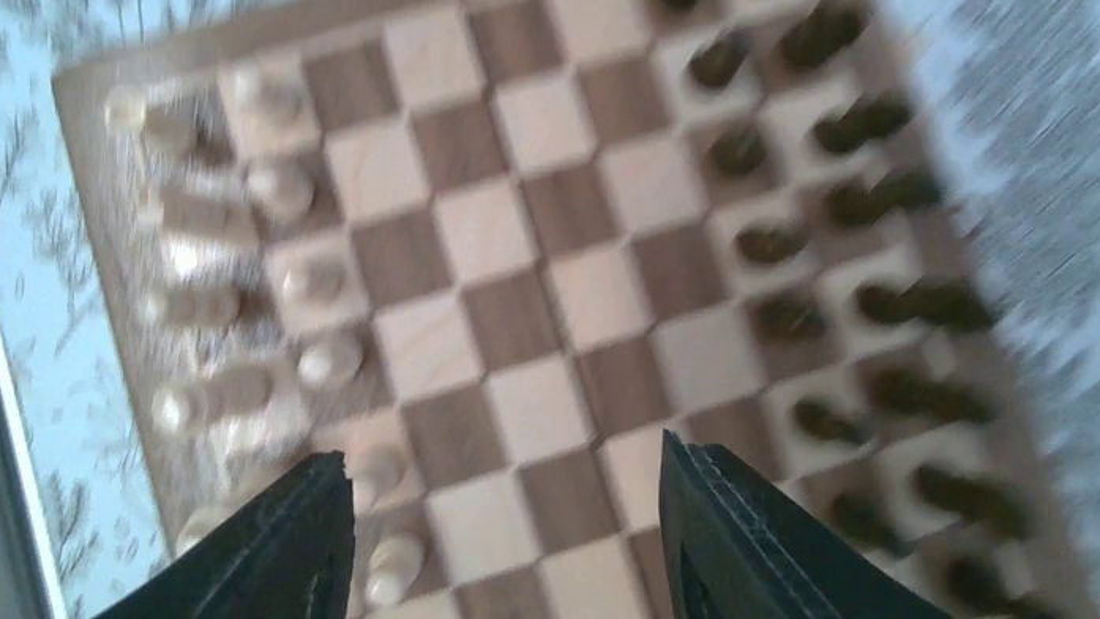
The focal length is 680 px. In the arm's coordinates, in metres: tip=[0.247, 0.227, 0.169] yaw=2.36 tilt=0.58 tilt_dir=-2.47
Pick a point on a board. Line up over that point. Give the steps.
Board: pixel (467, 228)
Going straight down, the gripper lands at: (498, 401)
Gap right in the image ≈ -0.010 m
Gap up in the image ≈ 0.057 m
Image right, in the arm's axes = (cos(yaw), sin(yaw)) = (cos(2.36), sin(2.36)) = (-0.710, 0.704)
Image up, in the arm's axes = (-sin(yaw), cos(yaw)) = (-0.704, -0.710)
Move = gap right × image right + gap up × image up = -0.010 × (-0.710, 0.704) + 0.057 × (-0.704, -0.710) = (-0.033, -0.048) m
New position = tip + move = (0.247, 0.227) + (-0.033, -0.048) = (0.214, 0.179) m
Length of the move = √((-0.033)² + (-0.048)²) = 0.058 m
Already lined up (within 0.02 m)? 0.058 ≥ 0.02, so no
